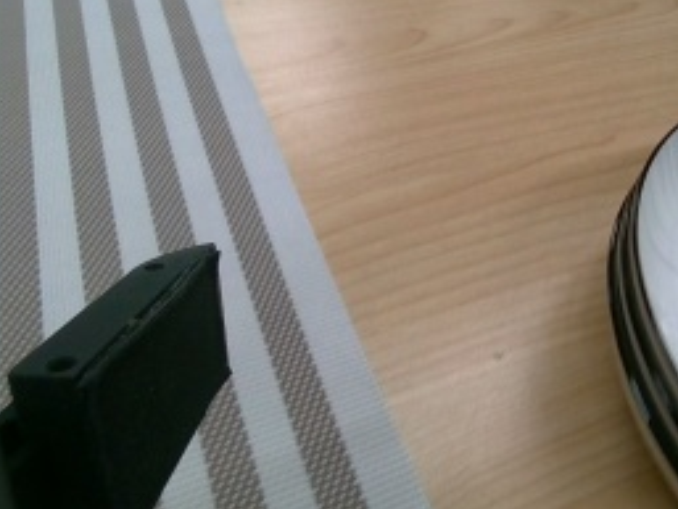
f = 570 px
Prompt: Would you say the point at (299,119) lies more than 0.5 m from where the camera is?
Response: Nope

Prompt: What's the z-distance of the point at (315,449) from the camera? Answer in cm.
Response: Approx. 15.2 cm

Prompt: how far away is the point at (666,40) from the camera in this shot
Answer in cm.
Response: Approx. 28.3 cm

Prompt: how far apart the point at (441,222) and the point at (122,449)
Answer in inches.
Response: Approx. 5.8 in

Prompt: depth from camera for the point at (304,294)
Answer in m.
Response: Approx. 0.181 m

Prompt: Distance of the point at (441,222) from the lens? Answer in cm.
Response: Approx. 20.0 cm

